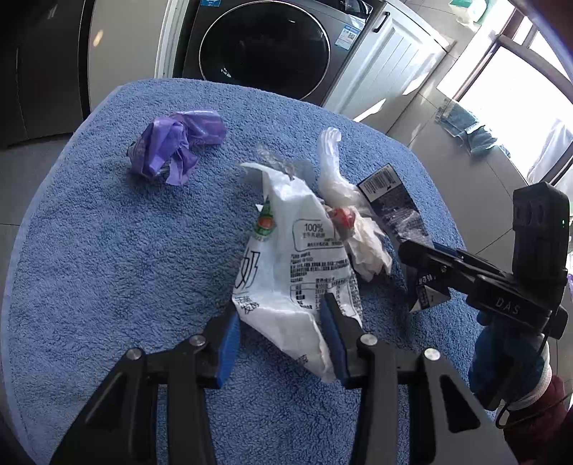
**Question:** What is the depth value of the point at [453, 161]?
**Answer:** Approx. 0.634m

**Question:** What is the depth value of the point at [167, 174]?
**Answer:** Approx. 0.142m

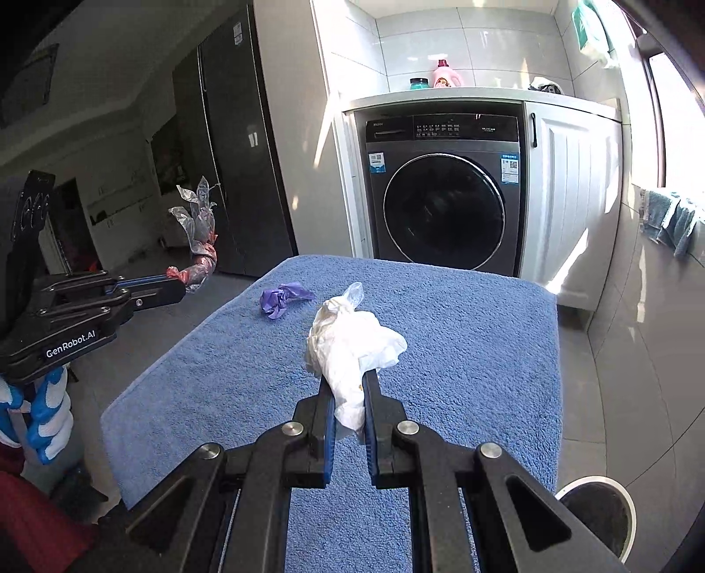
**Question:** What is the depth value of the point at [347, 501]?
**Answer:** Approx. 0.190m

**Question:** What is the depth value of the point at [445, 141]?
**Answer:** Approx. 0.768m

